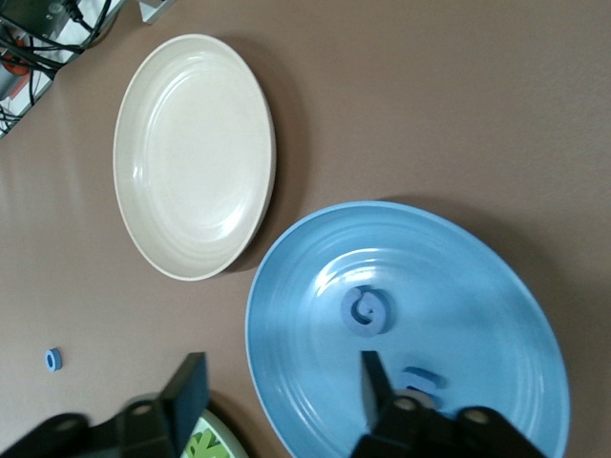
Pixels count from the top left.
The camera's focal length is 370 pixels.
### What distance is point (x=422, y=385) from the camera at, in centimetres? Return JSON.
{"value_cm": 22.2}

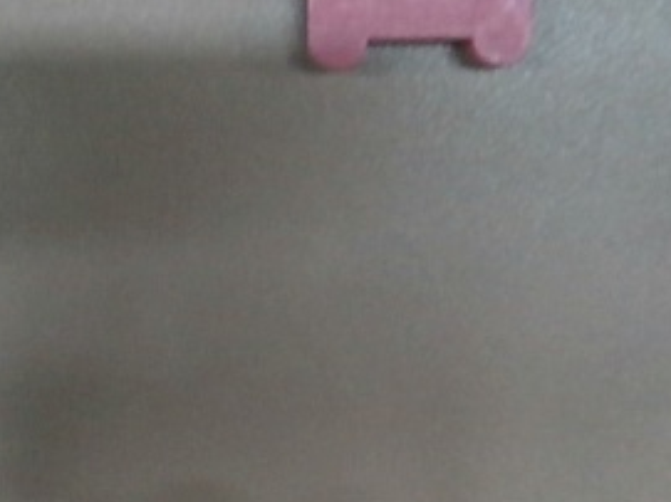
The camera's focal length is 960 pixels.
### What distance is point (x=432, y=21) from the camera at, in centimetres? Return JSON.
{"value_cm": 14.0}

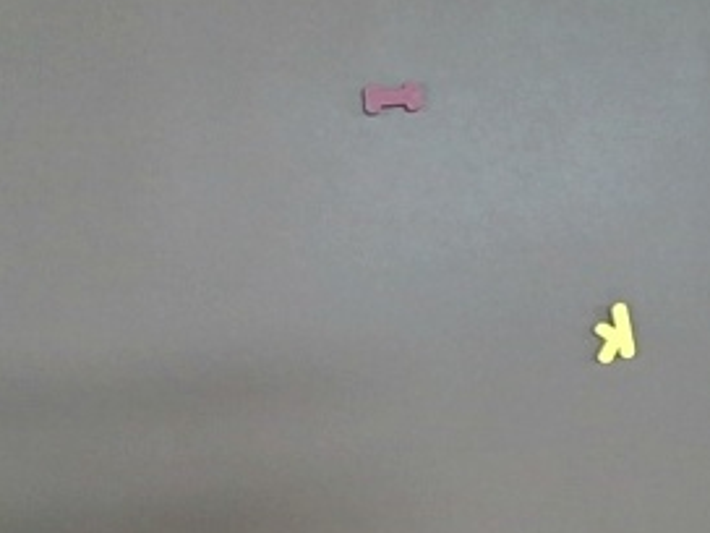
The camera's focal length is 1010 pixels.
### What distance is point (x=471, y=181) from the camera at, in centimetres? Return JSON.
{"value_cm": 60.0}

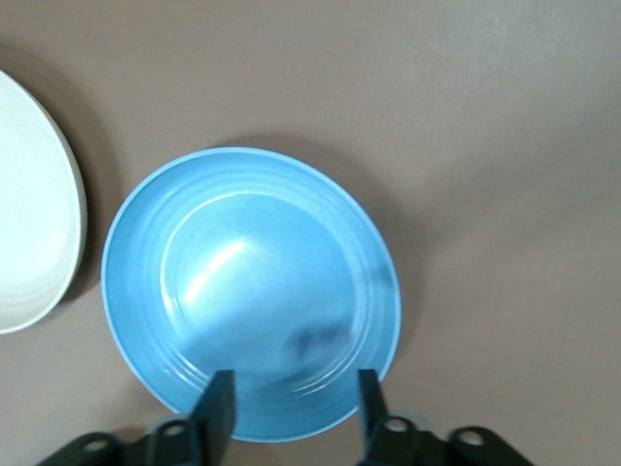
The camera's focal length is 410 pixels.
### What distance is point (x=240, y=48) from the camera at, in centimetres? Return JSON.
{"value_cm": 25.3}

